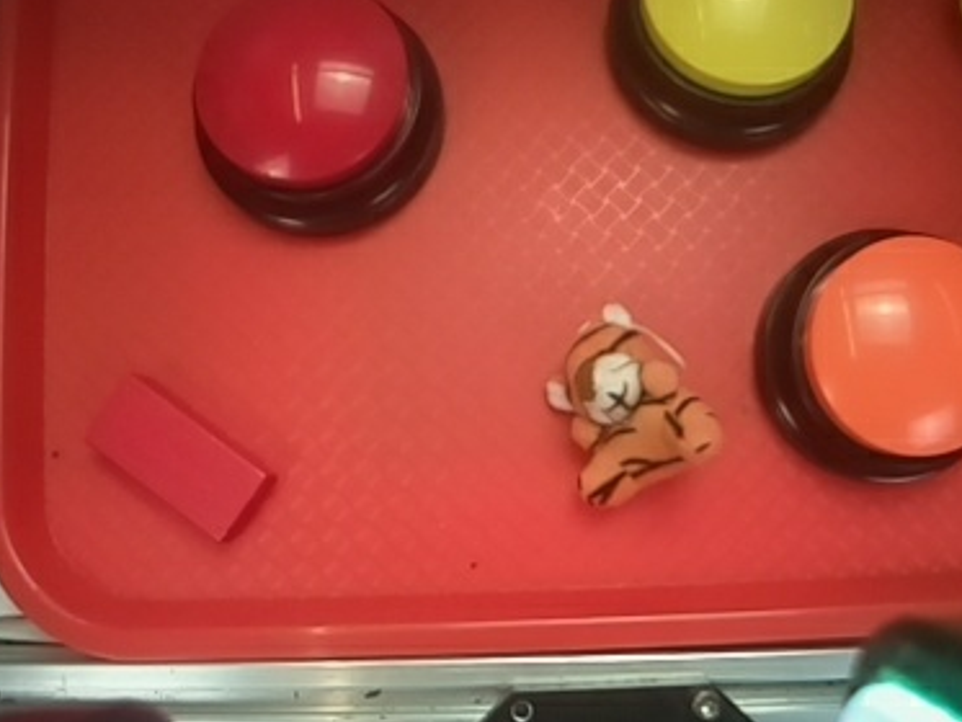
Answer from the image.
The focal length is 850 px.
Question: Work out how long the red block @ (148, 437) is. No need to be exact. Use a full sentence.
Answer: In real life, the red block @ (148, 437) is about 6 centimetres long.

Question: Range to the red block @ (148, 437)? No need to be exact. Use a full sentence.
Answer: In this image, the depth of the red block @ (148, 437) is roughly 28 centimetres.

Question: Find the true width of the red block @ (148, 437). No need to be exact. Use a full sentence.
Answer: Side to side, the width of the red block @ (148, 437) is about 3 centimetres.

